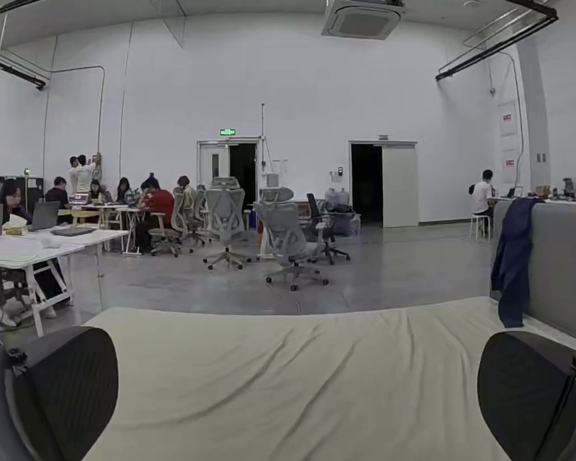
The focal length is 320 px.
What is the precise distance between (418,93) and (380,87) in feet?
3.423

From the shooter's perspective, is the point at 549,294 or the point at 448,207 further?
the point at 448,207

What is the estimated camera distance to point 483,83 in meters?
7.075

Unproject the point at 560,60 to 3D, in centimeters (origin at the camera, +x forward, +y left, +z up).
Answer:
(498.5, -651.6, 371.1)

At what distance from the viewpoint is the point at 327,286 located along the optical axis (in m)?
3.467

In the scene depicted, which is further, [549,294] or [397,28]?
[397,28]

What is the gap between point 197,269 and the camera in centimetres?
415.1

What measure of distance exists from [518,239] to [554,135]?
7.469 m

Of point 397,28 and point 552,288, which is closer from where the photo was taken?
point 552,288

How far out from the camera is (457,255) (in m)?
4.503

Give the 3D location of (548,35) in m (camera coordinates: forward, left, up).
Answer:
(5.138, -6.528, 4.523)

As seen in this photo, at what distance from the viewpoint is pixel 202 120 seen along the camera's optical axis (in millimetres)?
7075

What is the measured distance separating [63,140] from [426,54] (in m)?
9.932

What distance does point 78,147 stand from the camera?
23.139 ft

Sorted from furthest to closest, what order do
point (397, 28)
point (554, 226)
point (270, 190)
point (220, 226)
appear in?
point (397, 28) → point (220, 226) → point (270, 190) → point (554, 226)

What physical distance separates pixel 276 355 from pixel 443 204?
7616 millimetres

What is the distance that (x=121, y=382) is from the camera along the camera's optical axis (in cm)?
87.9

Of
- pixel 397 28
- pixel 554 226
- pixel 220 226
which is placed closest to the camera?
pixel 554 226

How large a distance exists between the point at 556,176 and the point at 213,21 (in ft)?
30.892

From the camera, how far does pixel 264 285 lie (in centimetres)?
356.7

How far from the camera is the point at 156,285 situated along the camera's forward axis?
11.281 feet

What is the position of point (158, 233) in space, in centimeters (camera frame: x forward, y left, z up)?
(475.6, 200.8, -9.7)

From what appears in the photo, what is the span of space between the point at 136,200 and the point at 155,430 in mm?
4857
